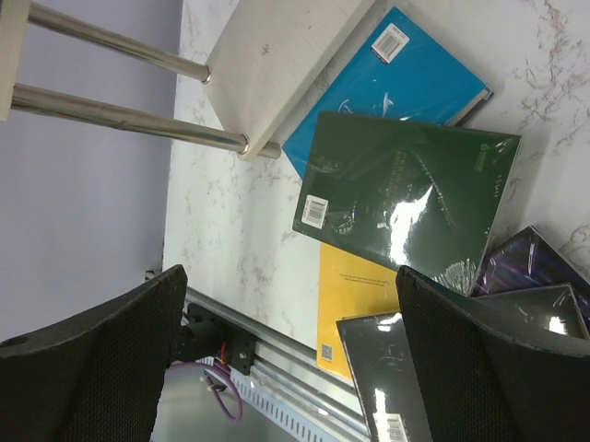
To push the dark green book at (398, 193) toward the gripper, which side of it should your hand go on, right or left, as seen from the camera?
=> right
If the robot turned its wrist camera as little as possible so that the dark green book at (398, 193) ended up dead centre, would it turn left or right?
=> right
